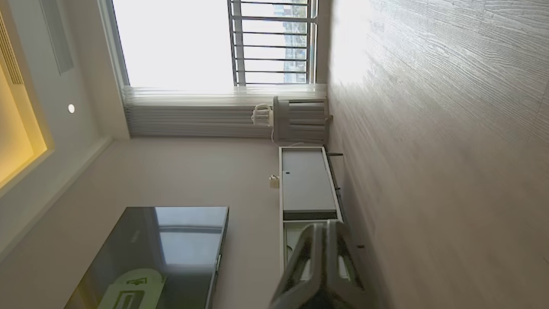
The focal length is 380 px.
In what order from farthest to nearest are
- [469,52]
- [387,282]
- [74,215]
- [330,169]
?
[74,215], [330,169], [387,282], [469,52]

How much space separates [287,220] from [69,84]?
284.0cm

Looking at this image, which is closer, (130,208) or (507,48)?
(507,48)

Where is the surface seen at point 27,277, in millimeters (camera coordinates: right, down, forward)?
(-1514, 760, 2449)

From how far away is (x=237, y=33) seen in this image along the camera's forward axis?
3.963 m

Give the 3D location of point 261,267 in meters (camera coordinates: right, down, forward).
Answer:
(-0.073, 0.691, 2.289)

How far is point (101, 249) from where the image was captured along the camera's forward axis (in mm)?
2488

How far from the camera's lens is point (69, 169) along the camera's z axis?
3.680 meters

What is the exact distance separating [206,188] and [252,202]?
470 millimetres

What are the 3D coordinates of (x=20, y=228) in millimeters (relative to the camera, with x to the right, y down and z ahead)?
(-1887, 558, 2999)

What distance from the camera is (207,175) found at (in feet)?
11.010

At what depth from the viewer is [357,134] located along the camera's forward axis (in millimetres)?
2379

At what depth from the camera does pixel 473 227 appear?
913 millimetres

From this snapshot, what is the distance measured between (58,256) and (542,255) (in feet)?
9.117

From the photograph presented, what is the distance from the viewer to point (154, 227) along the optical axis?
263.5 cm

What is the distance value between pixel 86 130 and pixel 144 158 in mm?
727

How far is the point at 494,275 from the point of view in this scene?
81.7 centimetres

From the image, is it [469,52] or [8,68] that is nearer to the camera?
[469,52]

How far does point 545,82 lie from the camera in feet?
2.095

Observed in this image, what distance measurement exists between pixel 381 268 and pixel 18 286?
2.150 meters

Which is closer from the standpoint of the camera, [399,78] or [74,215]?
[399,78]

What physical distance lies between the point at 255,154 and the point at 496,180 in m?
2.914

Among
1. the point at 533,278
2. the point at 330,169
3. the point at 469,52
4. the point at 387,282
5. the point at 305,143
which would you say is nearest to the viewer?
the point at 533,278
